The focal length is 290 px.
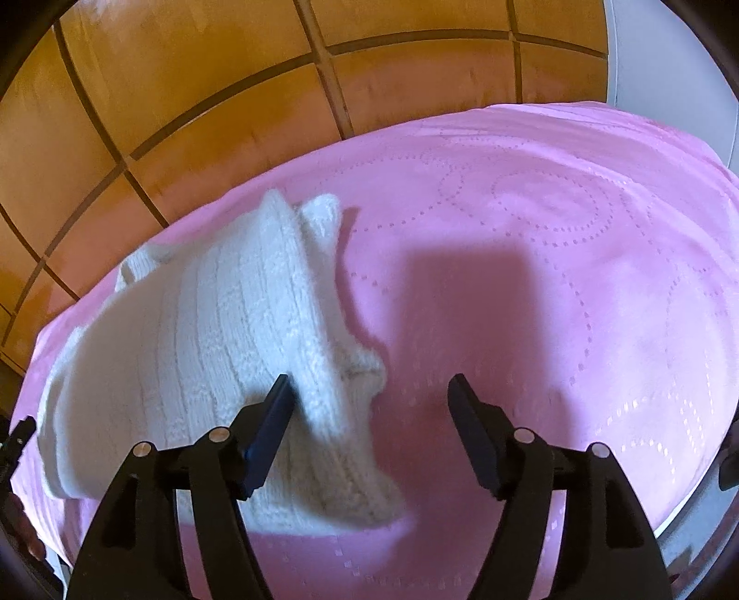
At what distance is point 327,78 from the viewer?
1.182 ft

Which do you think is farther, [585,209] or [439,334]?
[585,209]

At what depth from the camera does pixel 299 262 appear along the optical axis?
0.475 feet

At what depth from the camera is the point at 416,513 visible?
3.93 inches

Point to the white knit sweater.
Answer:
[193,351]

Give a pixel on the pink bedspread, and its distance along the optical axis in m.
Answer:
[554,277], 0.155 m

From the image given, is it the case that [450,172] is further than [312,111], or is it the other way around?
[312,111]

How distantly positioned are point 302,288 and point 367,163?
10.62 inches

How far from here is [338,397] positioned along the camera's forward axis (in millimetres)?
109

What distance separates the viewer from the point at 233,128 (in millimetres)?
375

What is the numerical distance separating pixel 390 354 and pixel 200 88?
1.658 ft

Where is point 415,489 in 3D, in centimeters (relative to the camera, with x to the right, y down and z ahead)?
(2.2, 8.4, 10.7)

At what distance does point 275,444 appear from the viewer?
0.087 m

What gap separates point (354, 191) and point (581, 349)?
0.256 meters

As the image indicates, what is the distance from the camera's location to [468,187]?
24.0cm

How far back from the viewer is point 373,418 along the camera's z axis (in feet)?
0.431

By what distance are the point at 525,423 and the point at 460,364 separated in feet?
0.154

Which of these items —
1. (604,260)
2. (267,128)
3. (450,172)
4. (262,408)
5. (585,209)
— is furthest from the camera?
(267,128)

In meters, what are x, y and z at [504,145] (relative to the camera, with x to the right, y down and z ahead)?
(0.176, -0.204, 0.289)
